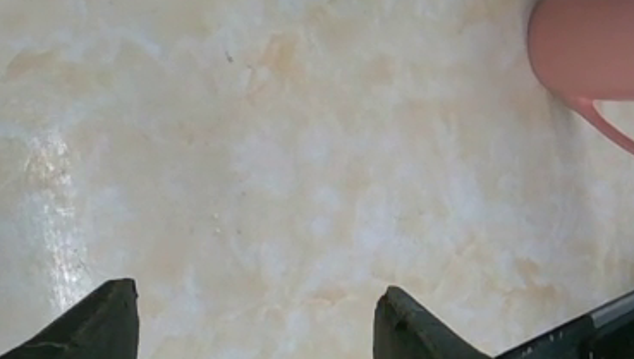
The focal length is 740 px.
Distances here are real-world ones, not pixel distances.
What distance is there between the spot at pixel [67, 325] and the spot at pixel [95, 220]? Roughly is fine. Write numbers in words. Sixteen centimetres.
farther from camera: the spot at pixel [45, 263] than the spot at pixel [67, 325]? Yes.
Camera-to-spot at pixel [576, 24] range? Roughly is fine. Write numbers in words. Forty-three centimetres.
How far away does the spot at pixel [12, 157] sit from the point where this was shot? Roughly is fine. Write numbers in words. Twenty-five centimetres.
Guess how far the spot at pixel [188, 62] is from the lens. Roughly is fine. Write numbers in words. Thirty centimetres.
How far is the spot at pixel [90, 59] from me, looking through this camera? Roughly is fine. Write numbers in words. Twenty-seven centimetres.
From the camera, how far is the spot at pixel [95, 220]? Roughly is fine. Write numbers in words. Twenty-seven centimetres.
